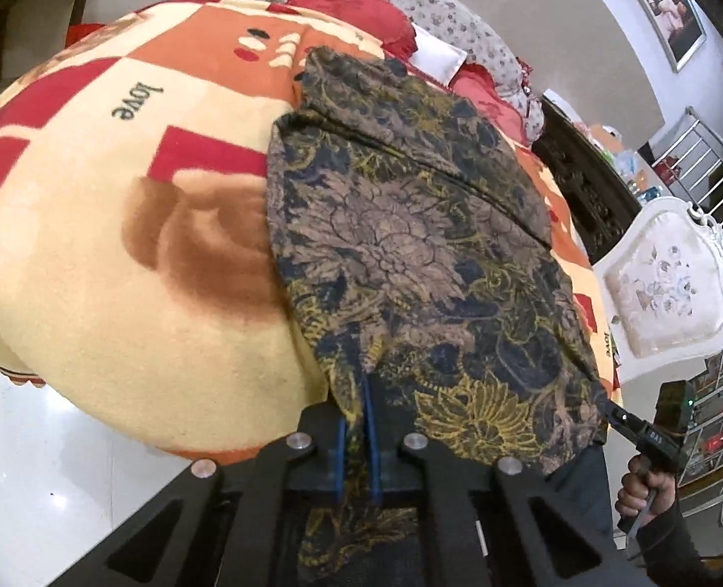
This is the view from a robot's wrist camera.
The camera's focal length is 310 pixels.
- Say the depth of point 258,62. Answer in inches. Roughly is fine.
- 10 in
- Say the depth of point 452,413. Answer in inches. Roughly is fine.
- 6 in
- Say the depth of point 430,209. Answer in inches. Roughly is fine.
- 10 in
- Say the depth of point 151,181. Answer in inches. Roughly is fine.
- 5 in
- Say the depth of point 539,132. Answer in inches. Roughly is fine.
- 43 in
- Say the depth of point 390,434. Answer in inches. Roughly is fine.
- 3 in
